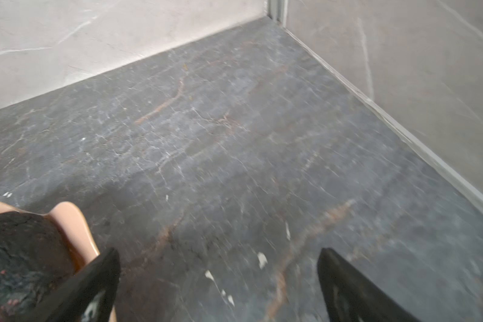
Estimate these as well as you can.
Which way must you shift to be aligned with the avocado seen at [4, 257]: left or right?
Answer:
left
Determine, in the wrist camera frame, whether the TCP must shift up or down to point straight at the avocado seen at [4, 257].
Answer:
down
